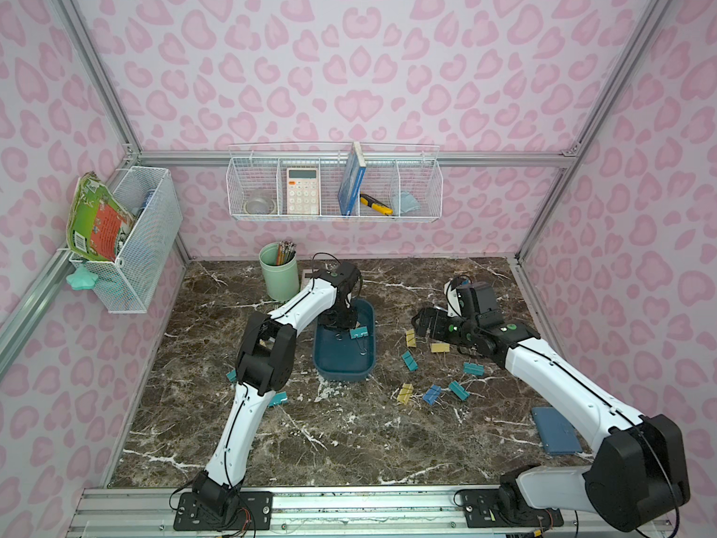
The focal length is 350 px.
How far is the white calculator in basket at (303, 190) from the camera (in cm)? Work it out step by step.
Edge pixels: (303, 166), (303, 215)
Actual size ≈ 13.3 cm
Apparent size = 215 - 166 = 49 px
Distance = focal length · actual size / apparent size = 350 · 13.3 / 49 = 95.0 cm
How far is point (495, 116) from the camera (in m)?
0.908
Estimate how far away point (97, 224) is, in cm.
75.1
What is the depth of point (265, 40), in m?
0.786
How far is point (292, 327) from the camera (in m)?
0.638
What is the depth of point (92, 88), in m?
0.810
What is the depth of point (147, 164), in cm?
96.8
